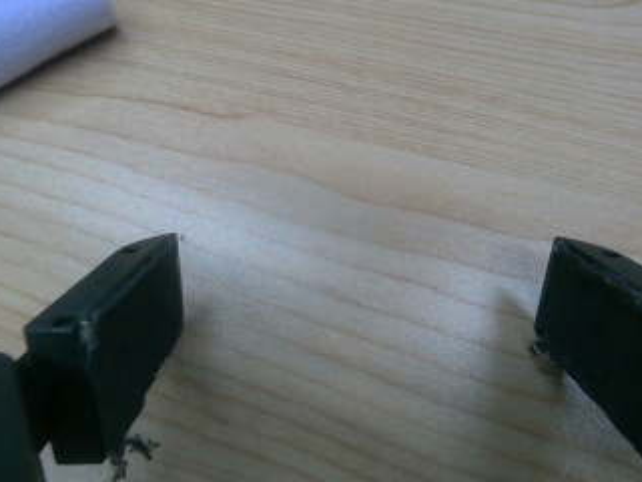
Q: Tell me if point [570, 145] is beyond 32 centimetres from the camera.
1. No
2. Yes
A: 1.
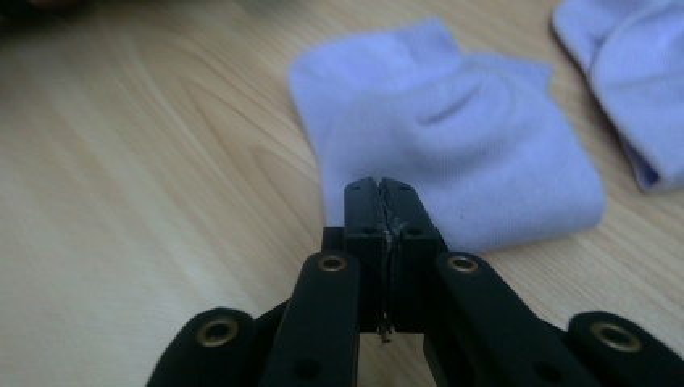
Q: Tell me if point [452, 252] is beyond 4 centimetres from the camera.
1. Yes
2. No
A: 1.
